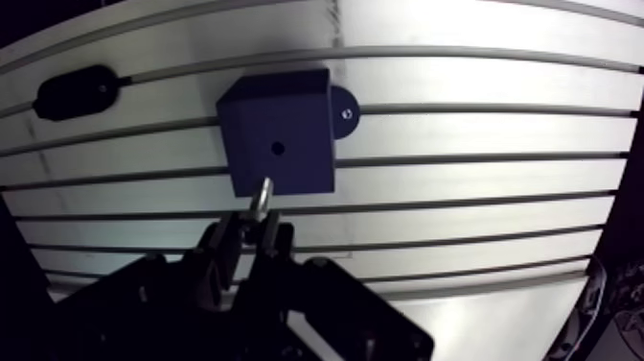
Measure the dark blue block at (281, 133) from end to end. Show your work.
Physical span ~ 7.4 cm
Endpoints: (224, 137), (332, 130)
Span in the image = sqrt((332 - 224)**2 + (137 - 130)**2) = 108 px
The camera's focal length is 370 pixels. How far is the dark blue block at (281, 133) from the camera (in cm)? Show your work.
Depth = focal length * physical span / span in the image = 370 * 7.4 / 108 = 25.4 cm
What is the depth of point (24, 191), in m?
0.37
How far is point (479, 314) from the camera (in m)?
0.43
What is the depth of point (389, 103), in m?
0.30
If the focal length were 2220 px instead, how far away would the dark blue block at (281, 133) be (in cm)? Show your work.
Depth = focal length * physical span / span in the image = 2220 * 7.4 / 108 = 152.1 cm
